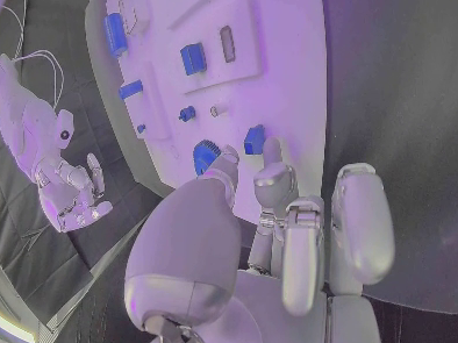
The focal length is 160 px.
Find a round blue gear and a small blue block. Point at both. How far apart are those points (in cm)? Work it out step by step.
Round blue gear: at (205, 152), depth: about 20.2 cm
Small blue block: at (193, 56), depth: about 12.6 cm
Offset across the image: about 6.3 cm
Depth offset = 20.2 - 12.6 = 7.6 cm
Straight-line distance = sqrt(offset across the image^2 + depth offset^2) = sqrt(6.3^2 + 7.6^2) = 9.9 cm
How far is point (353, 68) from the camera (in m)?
0.084
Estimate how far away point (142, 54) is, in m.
0.194
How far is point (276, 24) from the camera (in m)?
0.094
